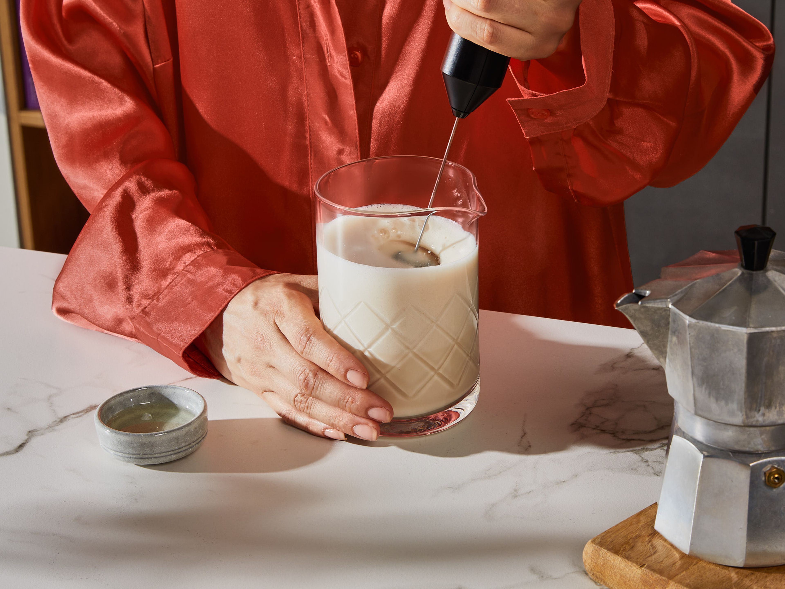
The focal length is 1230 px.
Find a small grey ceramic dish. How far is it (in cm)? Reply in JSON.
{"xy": [152, 441], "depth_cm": 70.4}
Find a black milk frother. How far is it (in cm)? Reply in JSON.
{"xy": [463, 97], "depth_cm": 72.3}
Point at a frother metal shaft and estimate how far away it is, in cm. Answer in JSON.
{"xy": [436, 183], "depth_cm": 73.4}
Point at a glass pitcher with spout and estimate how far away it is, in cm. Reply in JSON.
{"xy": [404, 283], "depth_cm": 69.8}
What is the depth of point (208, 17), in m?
0.989
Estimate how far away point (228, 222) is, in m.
1.063
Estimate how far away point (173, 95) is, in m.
1.030
